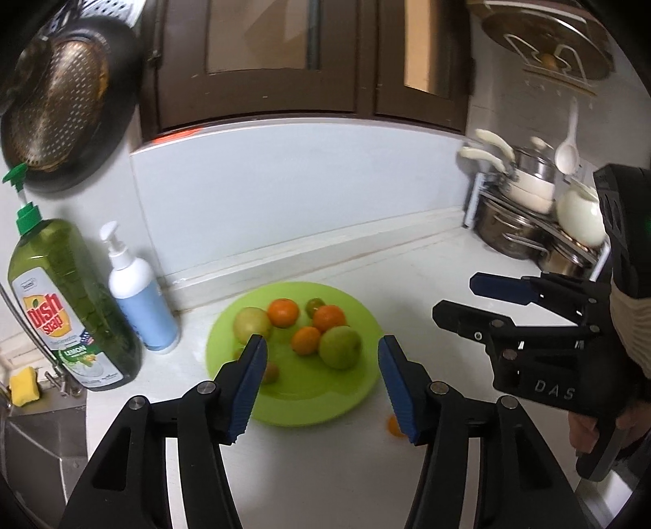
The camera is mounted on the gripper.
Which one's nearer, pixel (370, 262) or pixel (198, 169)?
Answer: pixel (198, 169)
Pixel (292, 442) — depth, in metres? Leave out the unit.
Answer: 0.211
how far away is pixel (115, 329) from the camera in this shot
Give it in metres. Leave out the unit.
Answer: 0.218
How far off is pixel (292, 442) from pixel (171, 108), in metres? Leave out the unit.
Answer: 0.448
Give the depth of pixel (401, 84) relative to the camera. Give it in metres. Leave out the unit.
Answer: 0.385
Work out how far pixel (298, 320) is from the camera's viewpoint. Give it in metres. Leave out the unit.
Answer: 0.340
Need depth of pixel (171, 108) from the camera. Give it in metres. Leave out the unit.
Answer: 0.247
